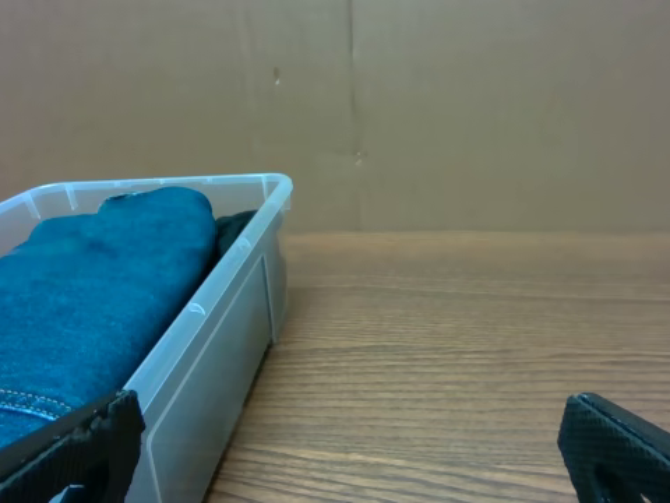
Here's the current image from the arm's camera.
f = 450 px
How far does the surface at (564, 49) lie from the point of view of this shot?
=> 50.9 centimetres
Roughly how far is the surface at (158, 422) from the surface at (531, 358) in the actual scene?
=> 29.6 centimetres
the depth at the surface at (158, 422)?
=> 20.9 centimetres
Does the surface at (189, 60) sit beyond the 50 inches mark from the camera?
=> No
